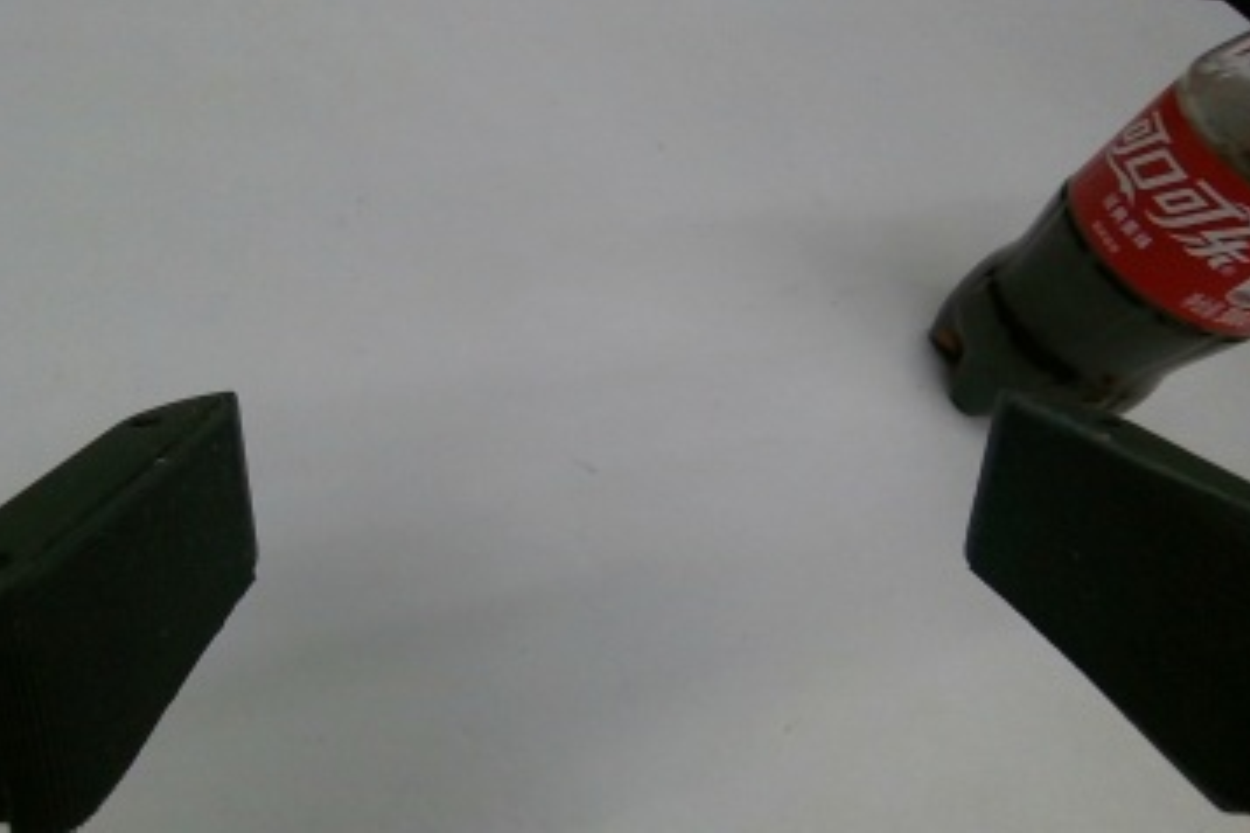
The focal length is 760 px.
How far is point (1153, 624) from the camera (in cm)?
7.4
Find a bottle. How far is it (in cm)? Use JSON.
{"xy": [1150, 274], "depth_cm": 18.8}
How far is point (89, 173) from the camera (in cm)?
21.1
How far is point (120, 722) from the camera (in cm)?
6.9
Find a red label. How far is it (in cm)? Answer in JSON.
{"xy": [1195, 239], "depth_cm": 17.8}
